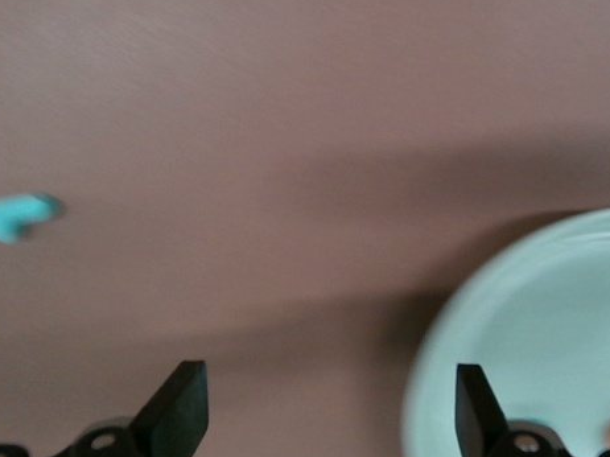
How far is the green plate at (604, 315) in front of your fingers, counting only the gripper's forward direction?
80 mm

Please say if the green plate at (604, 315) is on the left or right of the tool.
Right

